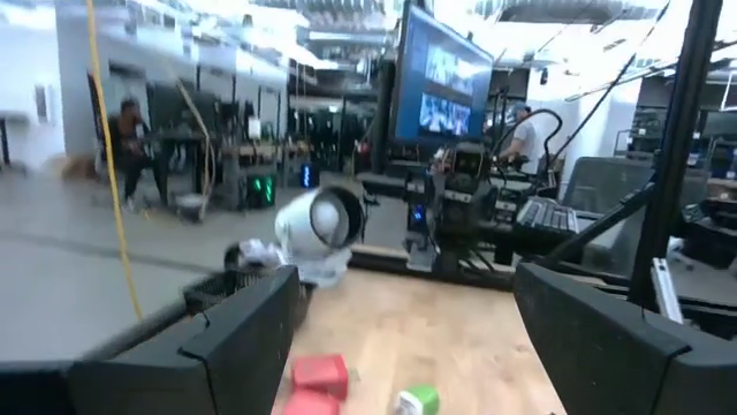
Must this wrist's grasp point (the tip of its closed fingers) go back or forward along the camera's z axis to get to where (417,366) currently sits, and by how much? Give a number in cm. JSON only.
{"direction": "forward", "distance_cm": 34.7}

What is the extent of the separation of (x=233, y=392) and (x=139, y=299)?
2814 mm

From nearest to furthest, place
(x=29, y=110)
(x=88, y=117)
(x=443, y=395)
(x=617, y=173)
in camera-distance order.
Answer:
(x=443, y=395), (x=617, y=173), (x=29, y=110), (x=88, y=117)

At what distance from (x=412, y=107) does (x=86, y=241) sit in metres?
3.460

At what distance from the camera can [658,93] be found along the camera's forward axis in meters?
4.306

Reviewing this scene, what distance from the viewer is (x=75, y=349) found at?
5.939 ft

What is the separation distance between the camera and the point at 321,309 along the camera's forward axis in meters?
0.586

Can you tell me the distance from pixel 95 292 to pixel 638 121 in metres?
5.600

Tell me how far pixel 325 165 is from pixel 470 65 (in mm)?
4566

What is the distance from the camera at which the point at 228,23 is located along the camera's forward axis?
17.466ft

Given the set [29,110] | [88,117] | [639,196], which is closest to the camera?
[639,196]

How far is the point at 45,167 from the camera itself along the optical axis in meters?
5.203

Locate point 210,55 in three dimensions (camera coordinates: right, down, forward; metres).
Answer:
(-2.292, -2.211, 5.259)

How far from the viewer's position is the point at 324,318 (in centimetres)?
55.6

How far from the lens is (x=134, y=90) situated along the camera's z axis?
4.893m

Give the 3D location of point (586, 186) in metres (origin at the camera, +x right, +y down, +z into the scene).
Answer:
(1.209, -0.144, 2.083)

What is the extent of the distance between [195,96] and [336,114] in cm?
203.8

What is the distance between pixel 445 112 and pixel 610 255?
72.8 cm

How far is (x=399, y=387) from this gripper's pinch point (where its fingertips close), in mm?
352

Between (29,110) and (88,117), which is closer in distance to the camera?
(29,110)

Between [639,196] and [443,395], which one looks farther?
[639,196]

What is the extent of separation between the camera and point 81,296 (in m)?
2.337

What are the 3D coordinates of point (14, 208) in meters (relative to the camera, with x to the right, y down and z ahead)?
(-3.910, -0.041, 4.042)

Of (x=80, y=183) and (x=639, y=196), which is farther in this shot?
(x=80, y=183)

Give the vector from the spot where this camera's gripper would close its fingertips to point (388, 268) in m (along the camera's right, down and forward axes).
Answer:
(0.025, 0.096, 0.658)

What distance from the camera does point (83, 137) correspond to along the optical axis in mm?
5267

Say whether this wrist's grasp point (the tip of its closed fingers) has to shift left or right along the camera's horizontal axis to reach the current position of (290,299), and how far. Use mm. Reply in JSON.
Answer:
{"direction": "left", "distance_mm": 31}
